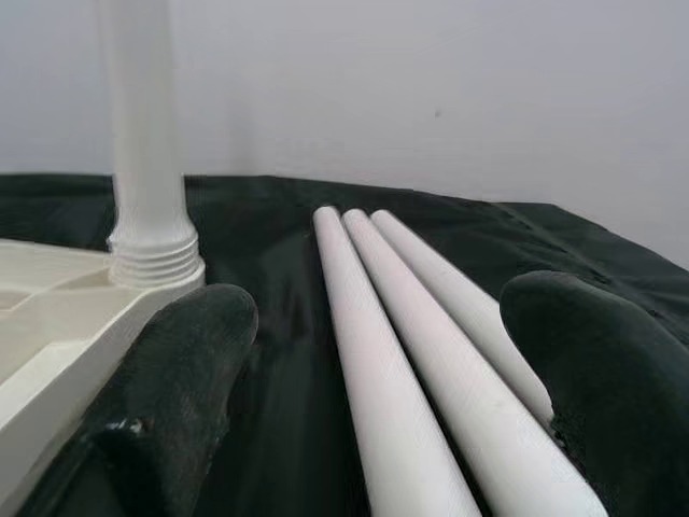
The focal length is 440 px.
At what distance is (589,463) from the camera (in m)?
0.072

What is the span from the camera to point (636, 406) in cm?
6.3

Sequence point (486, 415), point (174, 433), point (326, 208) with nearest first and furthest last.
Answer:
point (174, 433) → point (486, 415) → point (326, 208)

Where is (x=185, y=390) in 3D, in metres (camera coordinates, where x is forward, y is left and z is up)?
(0.067, 0.025, -0.022)

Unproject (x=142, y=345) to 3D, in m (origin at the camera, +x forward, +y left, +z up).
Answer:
(0.069, 0.033, -0.015)

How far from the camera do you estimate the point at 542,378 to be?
8.7cm

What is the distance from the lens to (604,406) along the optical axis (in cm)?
6.9

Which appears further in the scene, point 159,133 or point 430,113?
point 430,113

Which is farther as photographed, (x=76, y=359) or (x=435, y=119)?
(x=435, y=119)

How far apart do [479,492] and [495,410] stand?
29mm

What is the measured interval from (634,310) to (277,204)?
1.554 ft

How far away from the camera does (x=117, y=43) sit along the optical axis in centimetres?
21.4

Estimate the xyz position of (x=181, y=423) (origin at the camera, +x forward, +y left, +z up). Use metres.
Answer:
(0.064, 0.025, -0.026)

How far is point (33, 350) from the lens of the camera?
0.263m

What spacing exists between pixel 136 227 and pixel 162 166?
1.55 inches

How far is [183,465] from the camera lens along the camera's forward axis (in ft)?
0.204

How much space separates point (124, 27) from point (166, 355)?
21.0cm

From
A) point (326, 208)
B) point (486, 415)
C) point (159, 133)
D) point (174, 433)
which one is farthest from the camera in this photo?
point (326, 208)

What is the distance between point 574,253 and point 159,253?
435mm

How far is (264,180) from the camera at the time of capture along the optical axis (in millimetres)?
552

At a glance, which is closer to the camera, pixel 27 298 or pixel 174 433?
pixel 174 433

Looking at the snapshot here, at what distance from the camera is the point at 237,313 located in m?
0.090

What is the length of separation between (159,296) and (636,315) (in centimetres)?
24.4
